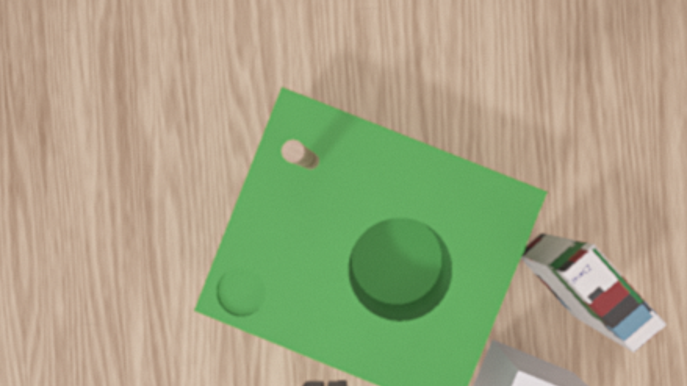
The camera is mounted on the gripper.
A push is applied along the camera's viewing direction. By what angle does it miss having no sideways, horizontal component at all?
4 deg.

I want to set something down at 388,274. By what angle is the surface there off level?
0 deg.

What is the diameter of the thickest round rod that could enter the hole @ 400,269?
5.1 centimeters.

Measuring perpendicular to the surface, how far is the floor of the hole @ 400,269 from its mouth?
3.7 centimeters.

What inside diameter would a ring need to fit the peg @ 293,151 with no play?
0.8 centimeters.

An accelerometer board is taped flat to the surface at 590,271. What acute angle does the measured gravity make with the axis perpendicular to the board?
0 deg.

